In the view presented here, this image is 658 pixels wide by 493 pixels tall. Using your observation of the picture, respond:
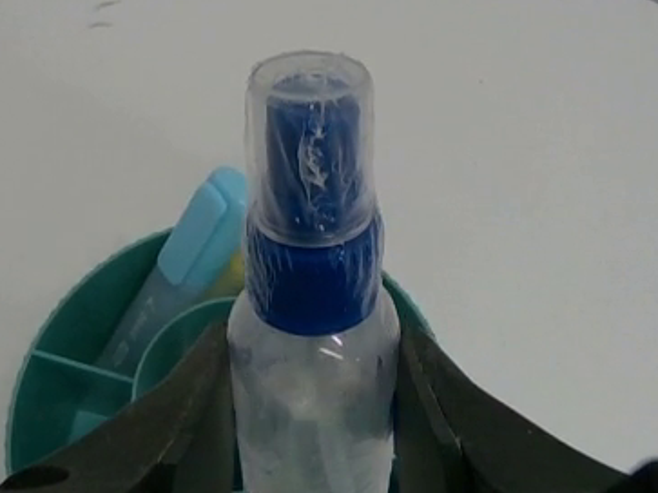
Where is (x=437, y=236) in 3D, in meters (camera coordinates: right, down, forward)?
(0.058, -0.005, 0.383)

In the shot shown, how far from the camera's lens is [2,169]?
0.379 metres

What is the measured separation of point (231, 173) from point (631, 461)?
23.4 cm

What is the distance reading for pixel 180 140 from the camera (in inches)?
15.65

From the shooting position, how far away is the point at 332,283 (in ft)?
0.402

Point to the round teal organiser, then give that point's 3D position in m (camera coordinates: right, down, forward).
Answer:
(49,383), at (-0.097, 0.048, 0.248)

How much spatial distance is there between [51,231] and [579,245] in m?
0.279

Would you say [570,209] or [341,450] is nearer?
[341,450]

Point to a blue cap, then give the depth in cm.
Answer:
[310, 187], 11.4 cm

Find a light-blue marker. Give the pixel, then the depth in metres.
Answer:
(191, 247), 0.248 metres

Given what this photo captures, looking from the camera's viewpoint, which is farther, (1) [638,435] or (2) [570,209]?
(2) [570,209]

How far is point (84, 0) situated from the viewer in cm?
44.1

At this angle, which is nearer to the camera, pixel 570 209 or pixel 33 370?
pixel 33 370

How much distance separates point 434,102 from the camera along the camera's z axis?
42.7 centimetres

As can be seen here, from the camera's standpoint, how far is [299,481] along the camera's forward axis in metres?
0.148

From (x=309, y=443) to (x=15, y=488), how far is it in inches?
3.04

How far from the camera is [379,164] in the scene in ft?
1.319

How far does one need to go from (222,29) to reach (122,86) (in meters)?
0.073

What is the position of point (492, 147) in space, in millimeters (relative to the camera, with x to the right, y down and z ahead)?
(95, -58, 415)

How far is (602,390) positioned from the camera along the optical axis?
0.349 m
